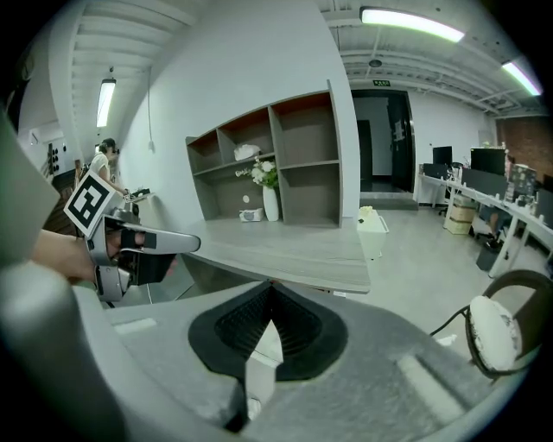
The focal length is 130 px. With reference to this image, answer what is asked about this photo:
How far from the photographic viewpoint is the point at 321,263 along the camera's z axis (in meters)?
0.351

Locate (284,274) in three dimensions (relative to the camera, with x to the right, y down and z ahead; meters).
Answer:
(0.025, 0.146, 0.334)

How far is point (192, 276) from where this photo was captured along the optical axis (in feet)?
2.578

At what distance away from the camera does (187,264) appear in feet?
2.449

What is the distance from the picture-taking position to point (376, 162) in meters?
2.944

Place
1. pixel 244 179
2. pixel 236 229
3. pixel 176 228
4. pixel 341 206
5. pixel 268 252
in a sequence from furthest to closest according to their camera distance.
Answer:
pixel 176 228
pixel 244 179
pixel 236 229
pixel 341 206
pixel 268 252

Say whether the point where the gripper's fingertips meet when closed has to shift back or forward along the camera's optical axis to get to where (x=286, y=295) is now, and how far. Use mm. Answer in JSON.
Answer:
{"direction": "back", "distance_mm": 20}

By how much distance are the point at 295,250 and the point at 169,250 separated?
361mm

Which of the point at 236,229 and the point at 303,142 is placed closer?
the point at 303,142

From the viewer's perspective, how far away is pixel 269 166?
1.780 ft

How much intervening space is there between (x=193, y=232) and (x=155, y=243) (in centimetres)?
67.5

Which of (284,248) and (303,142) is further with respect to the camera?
(303,142)

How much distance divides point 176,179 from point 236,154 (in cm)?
92.8

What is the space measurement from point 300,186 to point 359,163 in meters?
0.299

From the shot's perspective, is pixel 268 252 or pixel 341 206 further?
pixel 341 206

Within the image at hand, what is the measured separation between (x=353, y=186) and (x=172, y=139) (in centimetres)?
149.0

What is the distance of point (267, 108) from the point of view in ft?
1.475

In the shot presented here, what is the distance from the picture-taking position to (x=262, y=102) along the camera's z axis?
0.537 meters

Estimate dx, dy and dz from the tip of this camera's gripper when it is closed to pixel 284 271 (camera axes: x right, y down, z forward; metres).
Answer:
(0.033, 0.088, 0.240)

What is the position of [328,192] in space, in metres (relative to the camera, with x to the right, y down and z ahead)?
(0.259, -0.134, 0.602)

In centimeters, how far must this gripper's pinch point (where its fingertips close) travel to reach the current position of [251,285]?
1.4

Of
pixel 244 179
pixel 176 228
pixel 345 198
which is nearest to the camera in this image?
pixel 345 198

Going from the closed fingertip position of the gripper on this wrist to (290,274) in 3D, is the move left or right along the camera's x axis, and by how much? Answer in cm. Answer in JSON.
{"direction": "right", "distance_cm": 4.8}

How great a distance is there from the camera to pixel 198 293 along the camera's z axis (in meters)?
0.854

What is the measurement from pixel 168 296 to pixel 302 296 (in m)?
1.171

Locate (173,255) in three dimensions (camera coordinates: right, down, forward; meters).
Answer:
(-0.143, 0.049, 0.153)

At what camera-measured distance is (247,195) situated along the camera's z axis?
810 mm
